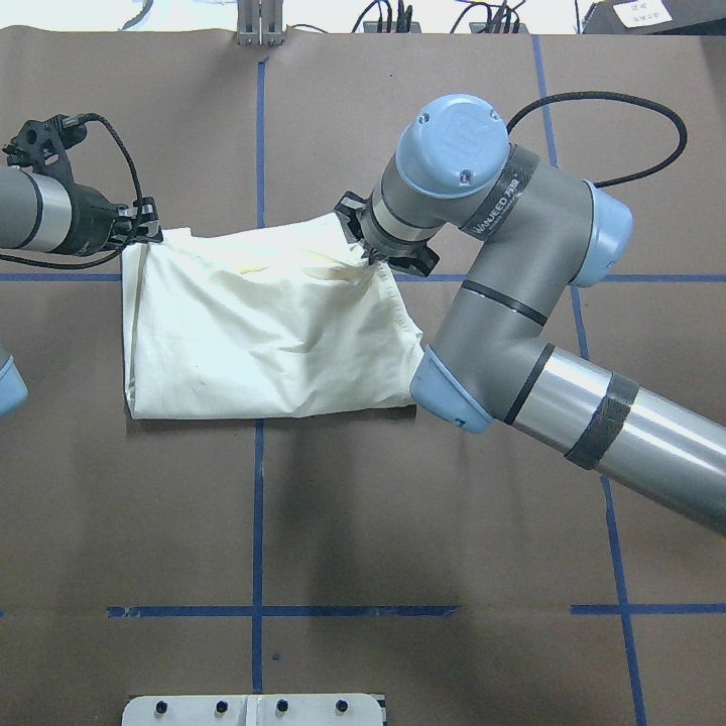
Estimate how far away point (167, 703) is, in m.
0.711
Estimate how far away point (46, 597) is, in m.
0.760
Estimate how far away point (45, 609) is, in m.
0.757
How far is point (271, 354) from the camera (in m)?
0.841
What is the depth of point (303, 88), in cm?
101.3
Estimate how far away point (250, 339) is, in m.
0.851
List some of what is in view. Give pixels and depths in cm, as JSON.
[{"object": "black power adapter box", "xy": [603, 17], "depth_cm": 112.0}, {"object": "aluminium frame post", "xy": [259, 22], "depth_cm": 99.2}]
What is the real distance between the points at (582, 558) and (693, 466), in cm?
30.9
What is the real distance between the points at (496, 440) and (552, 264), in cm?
32.2
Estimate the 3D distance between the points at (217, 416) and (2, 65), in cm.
61.2
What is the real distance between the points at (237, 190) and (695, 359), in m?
0.613
